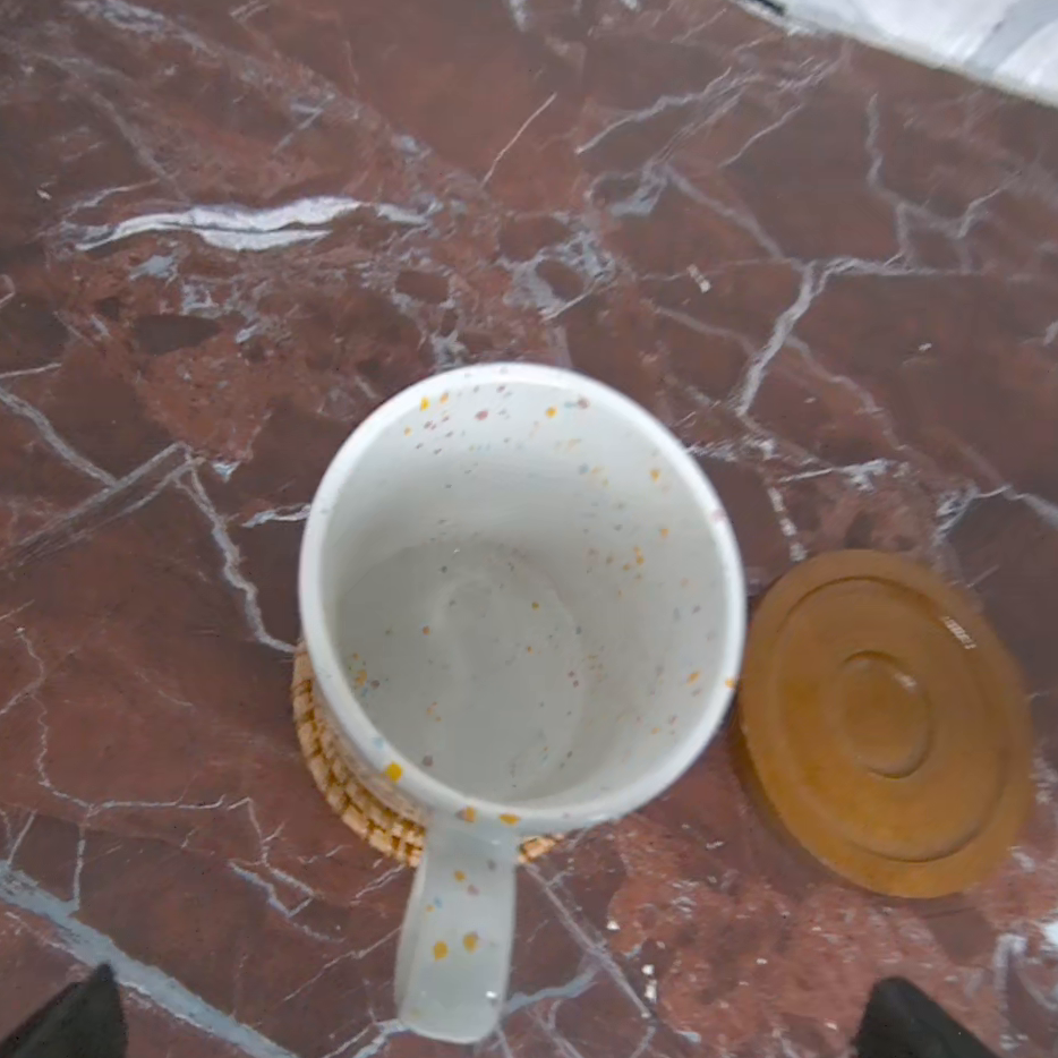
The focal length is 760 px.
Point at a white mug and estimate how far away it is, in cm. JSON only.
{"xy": [511, 621], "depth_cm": 23.9}
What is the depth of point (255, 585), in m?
0.24
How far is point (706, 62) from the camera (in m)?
0.35
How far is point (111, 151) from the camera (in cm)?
27.8
